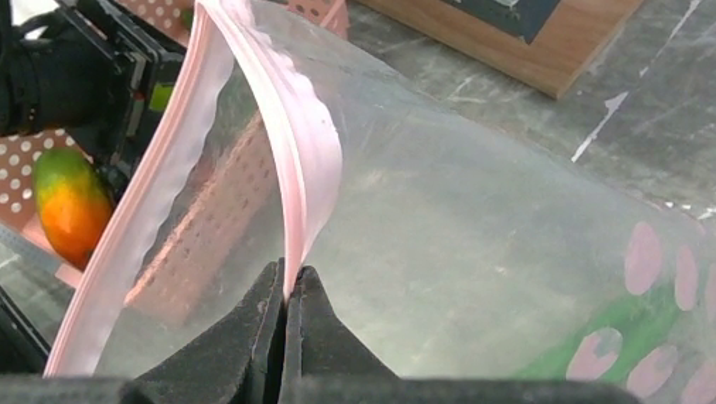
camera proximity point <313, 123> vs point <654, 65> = point <313, 123>
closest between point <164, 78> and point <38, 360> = point <164, 78>
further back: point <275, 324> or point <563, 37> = point <563, 37>
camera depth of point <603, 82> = 49 cm
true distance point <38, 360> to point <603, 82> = 48 cm
